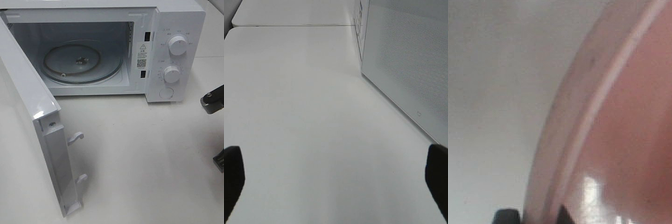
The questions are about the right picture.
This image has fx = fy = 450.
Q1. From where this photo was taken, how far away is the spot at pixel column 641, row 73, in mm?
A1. 118 mm

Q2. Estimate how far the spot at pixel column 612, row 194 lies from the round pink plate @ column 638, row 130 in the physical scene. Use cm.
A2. 1.9 cm

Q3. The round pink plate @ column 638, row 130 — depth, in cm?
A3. 12.4 cm

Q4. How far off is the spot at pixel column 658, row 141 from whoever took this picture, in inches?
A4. 5.0 in

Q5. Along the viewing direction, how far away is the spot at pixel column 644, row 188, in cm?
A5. 13.1 cm

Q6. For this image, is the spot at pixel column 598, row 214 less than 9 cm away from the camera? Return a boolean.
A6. False

